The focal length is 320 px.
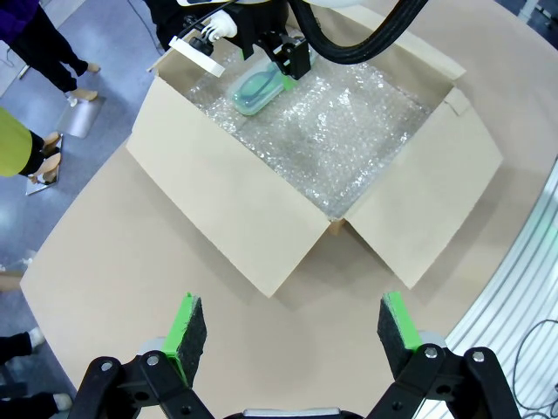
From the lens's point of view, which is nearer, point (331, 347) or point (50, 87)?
point (331, 347)

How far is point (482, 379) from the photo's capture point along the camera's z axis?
0.074 meters

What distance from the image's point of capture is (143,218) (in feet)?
1.561

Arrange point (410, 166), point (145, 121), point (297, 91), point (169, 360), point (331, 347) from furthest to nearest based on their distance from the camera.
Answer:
point (297, 91) > point (145, 121) > point (331, 347) > point (410, 166) > point (169, 360)

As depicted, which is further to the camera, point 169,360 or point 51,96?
point 51,96

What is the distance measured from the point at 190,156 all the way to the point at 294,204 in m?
0.160

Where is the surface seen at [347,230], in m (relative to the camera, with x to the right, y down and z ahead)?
(0.095, 0.023, 0.429)

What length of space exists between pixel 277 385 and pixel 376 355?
14.0 centimetres

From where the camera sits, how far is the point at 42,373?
4.526ft

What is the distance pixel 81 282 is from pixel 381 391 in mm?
508

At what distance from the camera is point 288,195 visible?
35.0cm

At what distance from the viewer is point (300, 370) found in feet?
1.288

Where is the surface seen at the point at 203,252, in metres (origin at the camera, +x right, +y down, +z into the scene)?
(-0.109, 0.056, 0.449)

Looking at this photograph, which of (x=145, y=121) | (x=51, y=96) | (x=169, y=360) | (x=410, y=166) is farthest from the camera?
(x=51, y=96)

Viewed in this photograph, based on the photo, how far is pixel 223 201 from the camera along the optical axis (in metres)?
0.391

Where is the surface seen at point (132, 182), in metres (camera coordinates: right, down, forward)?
(-0.246, -0.053, 0.495)

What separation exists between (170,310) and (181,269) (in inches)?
2.54

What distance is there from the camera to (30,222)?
5.300ft

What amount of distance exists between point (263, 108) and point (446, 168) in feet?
0.945

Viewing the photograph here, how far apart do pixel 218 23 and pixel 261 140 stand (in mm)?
196

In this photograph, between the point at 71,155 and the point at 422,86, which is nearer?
the point at 422,86

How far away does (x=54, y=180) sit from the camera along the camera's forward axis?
1.630 metres

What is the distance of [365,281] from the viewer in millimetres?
409
